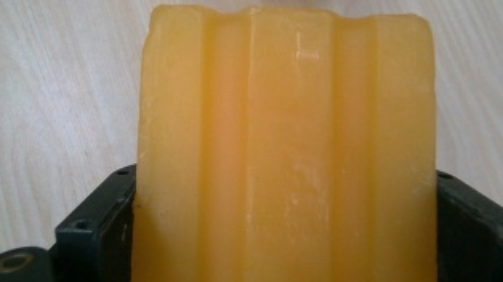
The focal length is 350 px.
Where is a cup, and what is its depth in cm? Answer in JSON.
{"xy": [289, 181], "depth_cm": 7.3}
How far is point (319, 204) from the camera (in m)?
0.07
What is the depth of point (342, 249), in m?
0.07
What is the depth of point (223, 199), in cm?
7.4
